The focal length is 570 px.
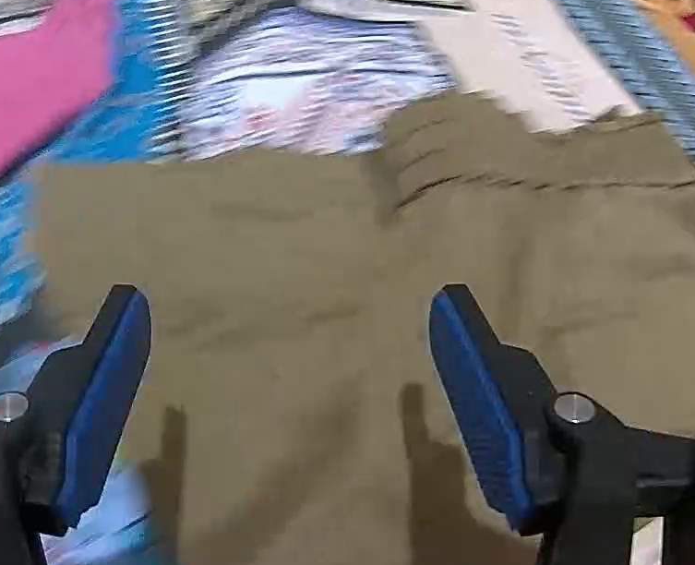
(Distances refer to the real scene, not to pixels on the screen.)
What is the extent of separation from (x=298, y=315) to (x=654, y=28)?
1.433 feet

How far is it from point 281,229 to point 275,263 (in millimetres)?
18

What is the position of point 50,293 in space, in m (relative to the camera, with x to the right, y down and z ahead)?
(-0.103, 0.008, 0.180)

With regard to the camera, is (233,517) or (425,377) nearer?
(233,517)

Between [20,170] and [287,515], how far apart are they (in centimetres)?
29.0

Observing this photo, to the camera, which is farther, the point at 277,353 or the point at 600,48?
the point at 600,48

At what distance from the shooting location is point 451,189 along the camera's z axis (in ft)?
0.747

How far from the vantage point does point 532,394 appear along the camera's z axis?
85 mm

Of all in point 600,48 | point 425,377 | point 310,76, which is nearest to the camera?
point 425,377

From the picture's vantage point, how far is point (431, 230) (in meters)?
0.219

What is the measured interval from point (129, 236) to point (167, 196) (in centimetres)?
2.5

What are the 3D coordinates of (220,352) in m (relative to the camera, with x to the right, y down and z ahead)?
(-0.042, 0.024, 0.185)

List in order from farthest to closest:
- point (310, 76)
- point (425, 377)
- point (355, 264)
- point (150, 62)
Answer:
1. point (150, 62)
2. point (310, 76)
3. point (355, 264)
4. point (425, 377)

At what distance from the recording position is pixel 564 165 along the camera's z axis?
0.236 metres

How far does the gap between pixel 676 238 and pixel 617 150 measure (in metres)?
0.054

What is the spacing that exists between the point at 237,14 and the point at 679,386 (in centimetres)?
31.8

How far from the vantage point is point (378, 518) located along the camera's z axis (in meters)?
0.160

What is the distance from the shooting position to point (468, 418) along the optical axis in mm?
94

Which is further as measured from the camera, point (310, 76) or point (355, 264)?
point (310, 76)

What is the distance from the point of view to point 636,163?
248mm

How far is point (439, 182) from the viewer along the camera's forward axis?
0.745 feet

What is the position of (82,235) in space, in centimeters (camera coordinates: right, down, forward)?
(-9.7, -1.4, 19.2)

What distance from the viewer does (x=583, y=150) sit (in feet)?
0.803
